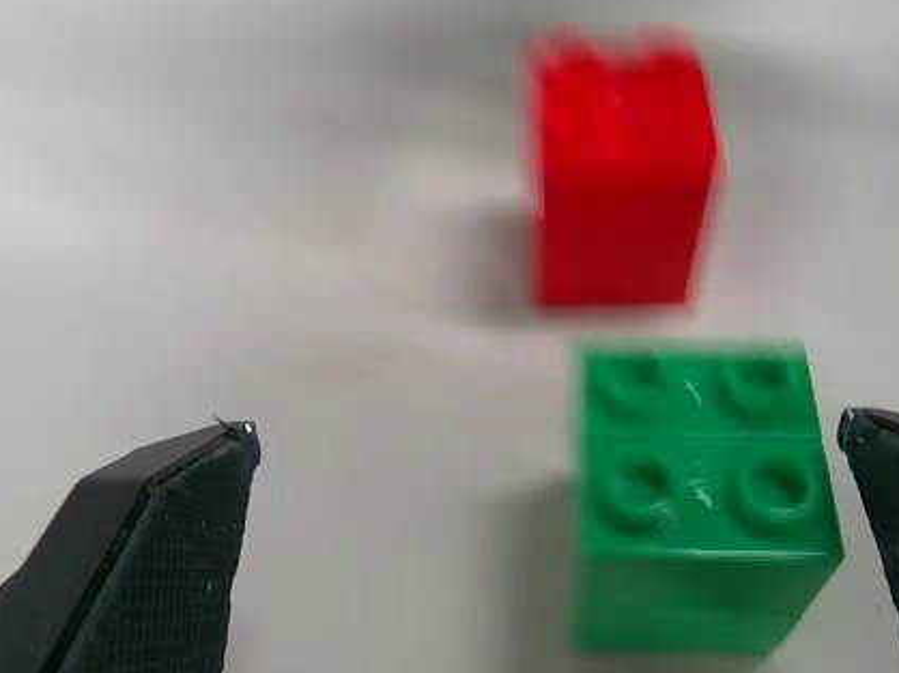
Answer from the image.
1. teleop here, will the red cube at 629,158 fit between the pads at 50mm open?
yes
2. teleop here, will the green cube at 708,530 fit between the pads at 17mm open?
no
